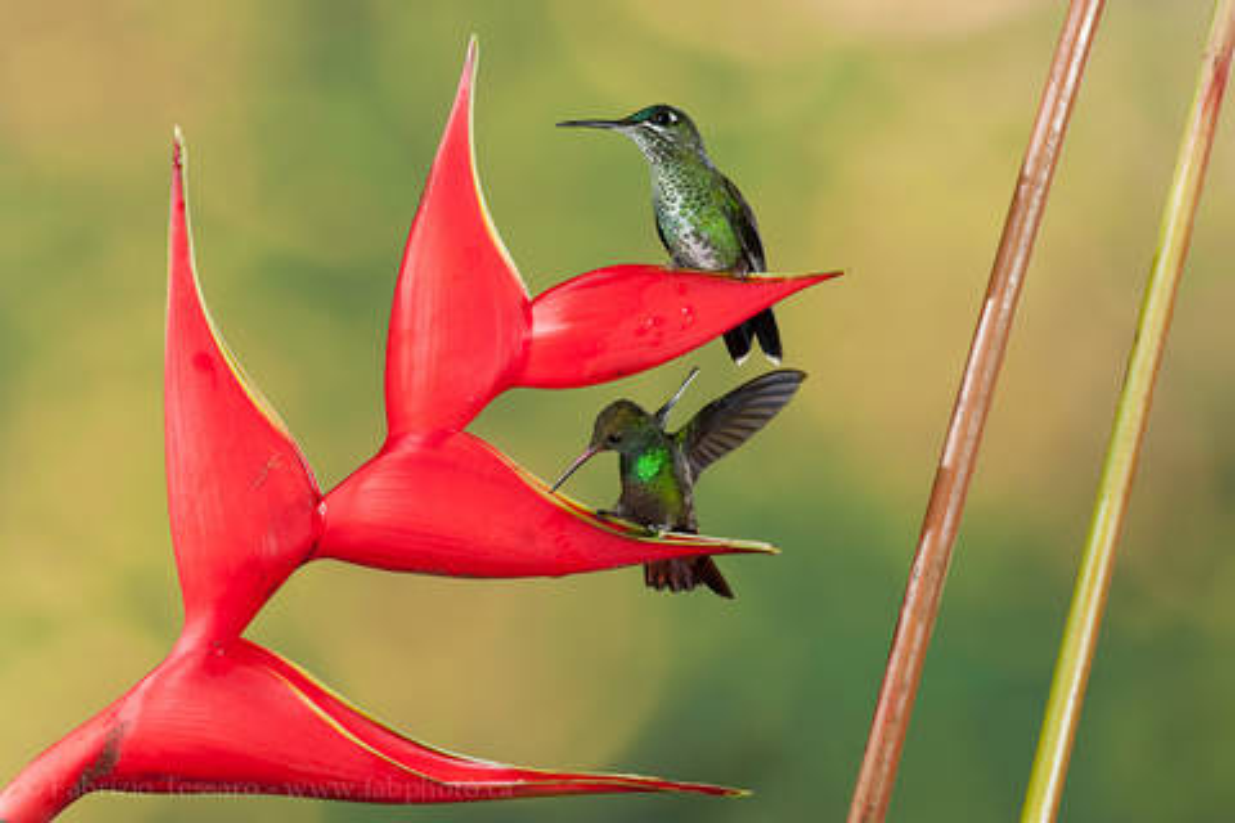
(1) Quick check: how far is pixel (1063, 515) from the perched hummingbird at pixel (698, 212)?
Options: 9 cm | 4 cm | 2 cm | 17 cm
Solution: 17 cm
(2) What's the z-distance of the perched hummingbird at pixel (698, 212) from the camera?
Options: 115 cm | 54 cm | 78 cm
Solution: 54 cm
(3) Can you tell how far pixel (863, 291) is from the camera?
Options: 59 cm | 92 cm
Solution: 59 cm
(4) Tell me the distance from the viewpoint to pixel (196, 477).
Options: 11 cm | 22 cm | 43 cm
Solution: 43 cm
(5) What's the range from the camera to pixel (1063, 515)?
Options: 40 cm | 60 cm | 18 cm | 27 cm
Solution: 60 cm
(6) Less than 40 cm from the camera: is that where pixel (1015, 81) is?
Options: Yes | No
Solution: No
(7) What's the length of the vector from pixel (863, 291) to pixel (196, 477)?
Options: 14 cm | 25 cm
Solution: 25 cm
